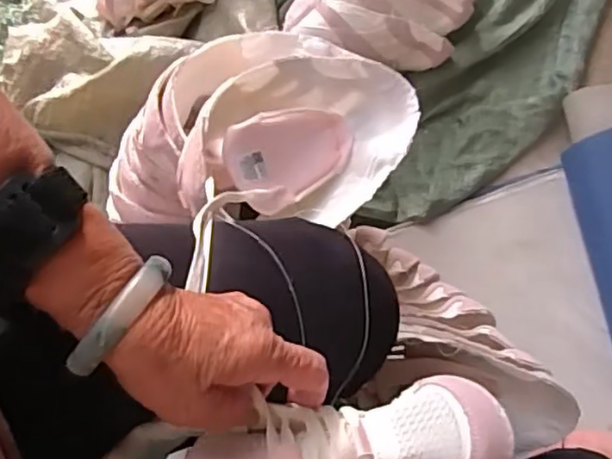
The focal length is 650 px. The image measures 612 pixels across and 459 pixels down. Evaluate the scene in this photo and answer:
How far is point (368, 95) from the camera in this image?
59.4 cm

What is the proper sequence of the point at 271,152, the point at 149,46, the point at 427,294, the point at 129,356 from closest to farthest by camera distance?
the point at 129,356, the point at 271,152, the point at 427,294, the point at 149,46

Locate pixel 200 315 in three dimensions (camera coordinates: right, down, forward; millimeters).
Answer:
(-51, 41, 316)

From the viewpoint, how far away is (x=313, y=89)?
0.57 meters

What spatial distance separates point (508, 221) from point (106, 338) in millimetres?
610

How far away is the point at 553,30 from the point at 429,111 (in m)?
0.21

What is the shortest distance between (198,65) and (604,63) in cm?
57.5

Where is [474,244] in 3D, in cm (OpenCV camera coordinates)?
(20.5, 1.8, 78.9)

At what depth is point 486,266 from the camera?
0.78 meters

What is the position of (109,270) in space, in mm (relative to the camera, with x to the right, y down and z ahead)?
(-89, 19, 297)

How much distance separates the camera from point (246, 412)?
34.6 centimetres

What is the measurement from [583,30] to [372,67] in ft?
1.48

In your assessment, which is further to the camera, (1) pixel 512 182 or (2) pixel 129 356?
(1) pixel 512 182

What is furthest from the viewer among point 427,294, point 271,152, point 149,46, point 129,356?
point 149,46

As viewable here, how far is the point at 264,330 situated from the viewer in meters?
0.33

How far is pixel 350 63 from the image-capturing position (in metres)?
0.57

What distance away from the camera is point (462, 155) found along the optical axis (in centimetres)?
82.2

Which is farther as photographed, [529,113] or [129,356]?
[529,113]

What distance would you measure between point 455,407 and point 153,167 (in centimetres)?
40.5

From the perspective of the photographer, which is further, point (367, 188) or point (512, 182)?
point (512, 182)

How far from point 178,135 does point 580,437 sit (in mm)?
494

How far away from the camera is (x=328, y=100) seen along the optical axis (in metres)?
0.59

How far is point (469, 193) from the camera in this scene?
2.661 ft
